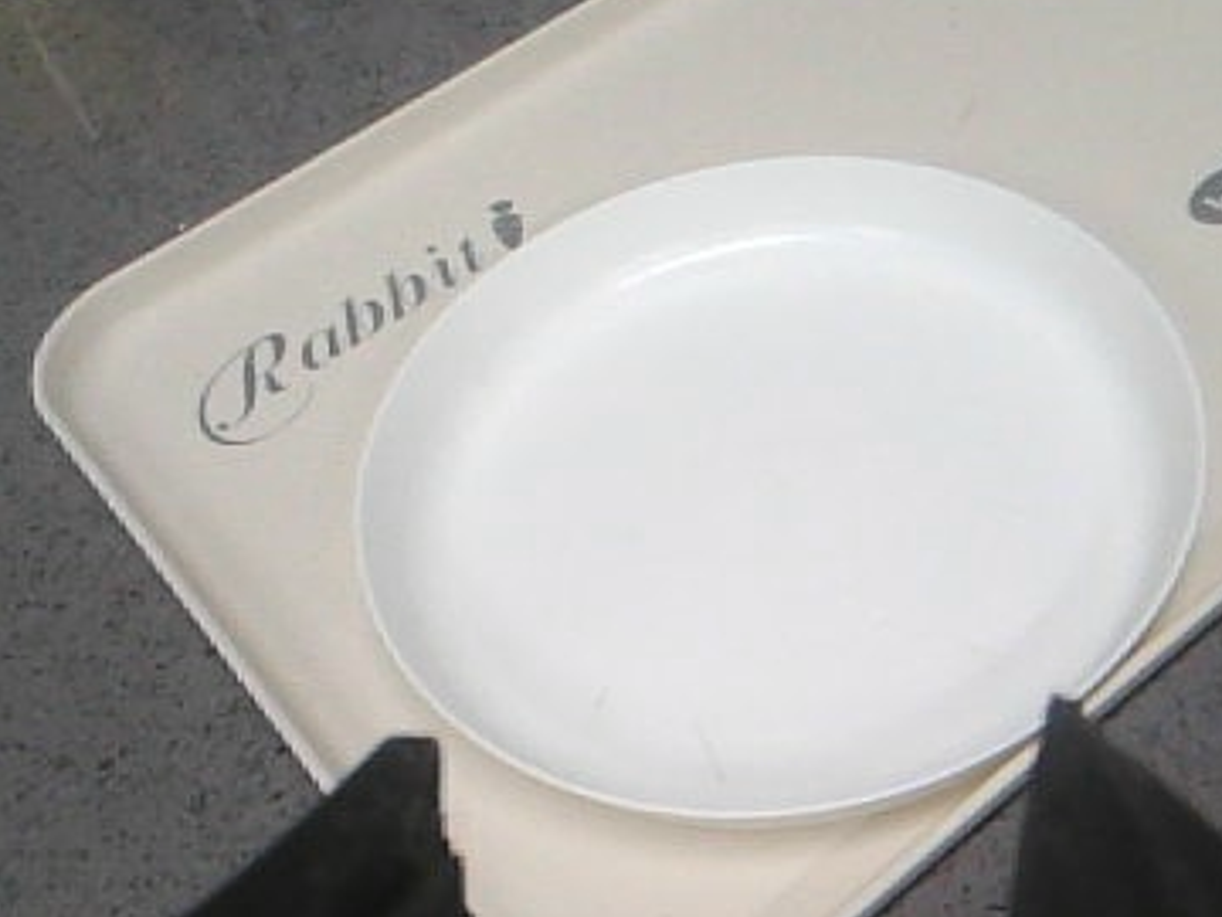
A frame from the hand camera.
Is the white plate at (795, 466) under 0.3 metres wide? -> Yep.
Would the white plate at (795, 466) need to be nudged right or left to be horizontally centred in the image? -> Left.
